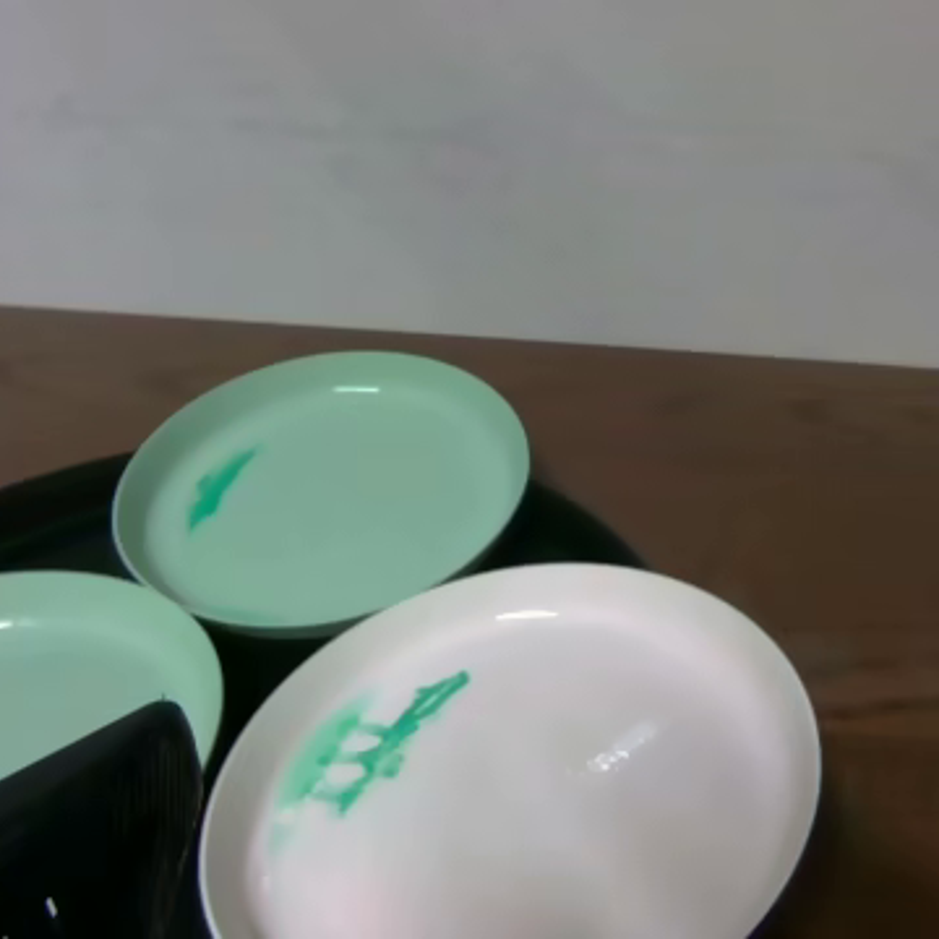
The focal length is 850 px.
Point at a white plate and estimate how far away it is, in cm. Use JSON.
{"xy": [564, 705], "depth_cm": 29.7}
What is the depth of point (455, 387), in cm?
44.1
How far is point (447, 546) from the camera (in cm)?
37.1
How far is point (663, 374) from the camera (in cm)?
57.3
